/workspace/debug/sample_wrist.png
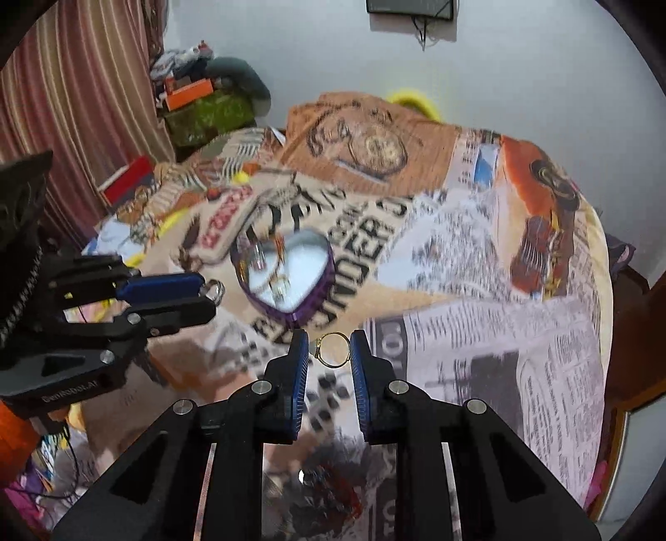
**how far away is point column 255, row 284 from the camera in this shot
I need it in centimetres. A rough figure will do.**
Roughly 25cm.

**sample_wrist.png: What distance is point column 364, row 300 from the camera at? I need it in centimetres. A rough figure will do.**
Roughly 25cm.

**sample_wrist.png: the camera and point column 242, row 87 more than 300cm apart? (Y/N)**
N.

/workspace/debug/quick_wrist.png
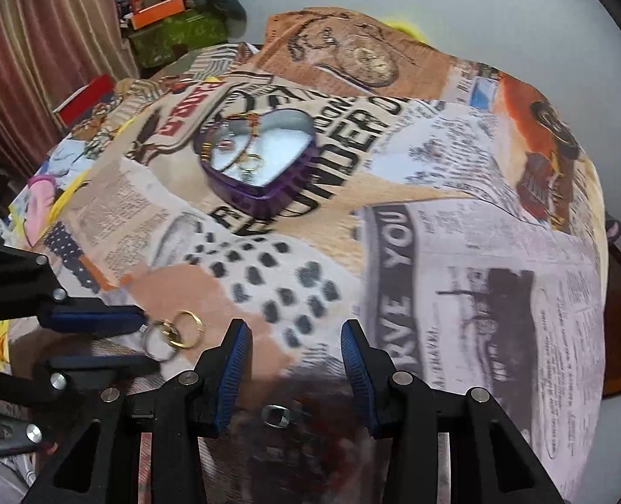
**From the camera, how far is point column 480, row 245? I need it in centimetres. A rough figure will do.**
Roughly 15cm.

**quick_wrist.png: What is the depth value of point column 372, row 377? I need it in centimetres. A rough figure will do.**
Roughly 8cm.

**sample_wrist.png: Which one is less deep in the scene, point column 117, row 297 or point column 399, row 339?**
Point column 117, row 297.

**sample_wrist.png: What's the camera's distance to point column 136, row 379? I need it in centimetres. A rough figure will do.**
Roughly 19cm.

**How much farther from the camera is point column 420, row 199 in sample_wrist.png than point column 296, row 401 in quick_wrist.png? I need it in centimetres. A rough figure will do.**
22cm.

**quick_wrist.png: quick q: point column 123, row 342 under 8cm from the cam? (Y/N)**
N.

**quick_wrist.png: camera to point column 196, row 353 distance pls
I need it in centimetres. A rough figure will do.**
Roughly 11cm.

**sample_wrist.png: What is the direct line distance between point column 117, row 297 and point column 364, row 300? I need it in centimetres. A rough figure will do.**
Roughly 21cm.

